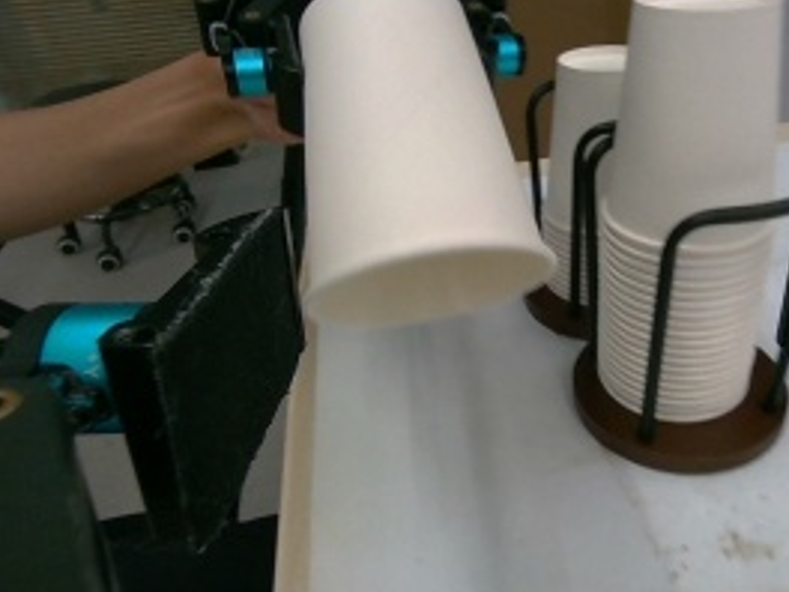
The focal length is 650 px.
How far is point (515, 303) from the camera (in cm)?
42.1
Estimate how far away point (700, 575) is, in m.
0.25
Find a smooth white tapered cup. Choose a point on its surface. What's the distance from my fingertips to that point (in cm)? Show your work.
Where the fingertips would meet: pixel (540, 318), depth: about 11.2 cm
Smooth white tapered cup: pixel (413, 70), depth: about 17.4 cm
Forward = object depth - fingertip depth = 17.4 - 11.2 = 6.2 cm
Right of the fingertips: about -2.9 cm
Down from the fingertips: about -6.3 cm
Total distance = sqrt(forward^2 + right^2 + down^2) = sqrt(6.2^2 + (-2.9)^2 + (-6.3)^2) = 9.3 cm
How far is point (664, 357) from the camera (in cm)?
28.7
